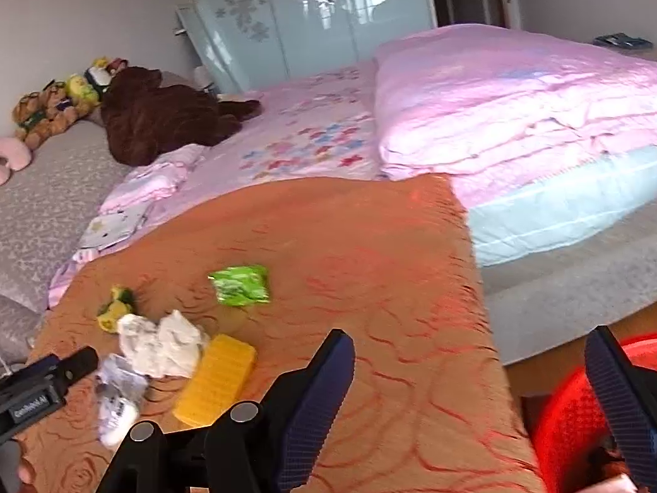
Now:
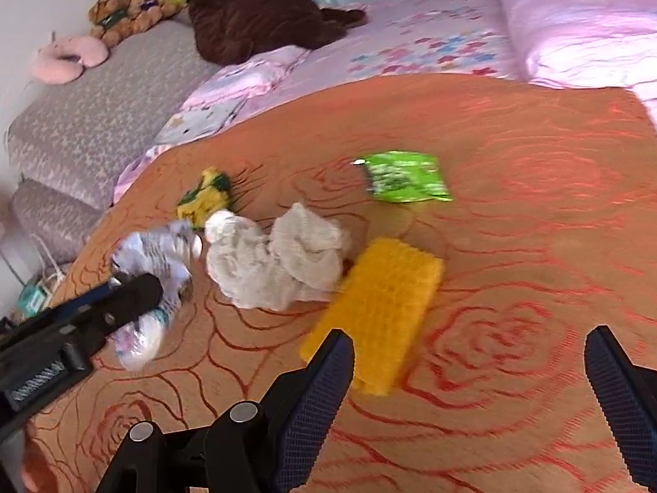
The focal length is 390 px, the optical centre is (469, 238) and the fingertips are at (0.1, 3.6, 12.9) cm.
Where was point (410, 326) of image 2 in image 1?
[232, 394]
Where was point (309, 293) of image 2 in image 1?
[179, 370]
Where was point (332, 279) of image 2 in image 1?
[192, 363]
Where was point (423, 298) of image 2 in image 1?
[241, 375]
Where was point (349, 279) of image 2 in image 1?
[201, 364]
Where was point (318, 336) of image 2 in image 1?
[182, 400]
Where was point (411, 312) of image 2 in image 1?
[233, 385]
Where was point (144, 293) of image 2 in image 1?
[88, 360]
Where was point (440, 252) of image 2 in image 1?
[257, 340]
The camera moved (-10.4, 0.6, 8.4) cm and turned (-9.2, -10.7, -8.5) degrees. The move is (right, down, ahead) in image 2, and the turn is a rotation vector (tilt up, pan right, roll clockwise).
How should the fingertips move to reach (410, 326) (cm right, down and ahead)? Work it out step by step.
Match in image 1: (232, 394)
Lens distortion: too large to triangulate
Depth ≈ 17.6 cm
Right of the camera = (x - centre x) × depth / focal length = (410 - 469) × 17.6 / 390 = -2.7 cm
Down from the camera = (y - centre y) × depth / focal length = (326 - 238) × 17.6 / 390 = 4.0 cm
From the fingertips = (right, down, depth) - fingertips = (-2.7, 4.0, 17.6) - (0.1, 3.6, 12.9) = (-2.8, 0.4, 4.7) cm
Between the fingers? no
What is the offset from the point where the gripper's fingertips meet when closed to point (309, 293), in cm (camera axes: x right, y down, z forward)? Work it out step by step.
Match in image 1: (179, 370)
Lens distortion: too large to triangulate
Depth ≈ 19.1 cm
Right of the camera ≈ -8.4 cm
Down from the camera ≈ 2.9 cm
From the fingertips = (right, down, depth) - fingertips = (-8.4, 2.9, 19.1) - (0.1, 3.6, 12.9) = (-8.5, -0.7, 6.2) cm
Between the fingers? no
